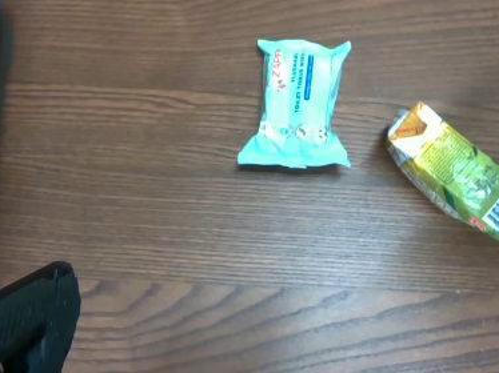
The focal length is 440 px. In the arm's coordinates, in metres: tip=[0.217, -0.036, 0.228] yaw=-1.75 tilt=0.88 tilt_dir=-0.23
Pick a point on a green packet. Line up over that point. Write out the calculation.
Green packet: pixel (467, 184)
Spot straight below the gripper: (277, 316)
Error right in the picture ≈ 0.134 m
Error up in the picture ≈ 0.087 m
Picture right, in the arm's axes = (cos(yaw), sin(yaw)) = (cos(-1.75), sin(-1.75)) = (-0.178, -0.984)
Picture up, in the arm's axes = (-sin(yaw), cos(yaw)) = (0.984, -0.178)
Move = error right × picture right + error up × picture up = 0.134 × (-0.178, -0.984) + 0.087 × (0.984, -0.178) = (0.062, -0.147) m
New position = tip + move = (0.217, -0.036) + (0.062, -0.147) = (0.279, -0.183) m
Distance to move = √(0.062² + (-0.147)²) = 0.160 m
Lined up before moving (within 0.02 m)? 0.160 ≥ 0.02, so no
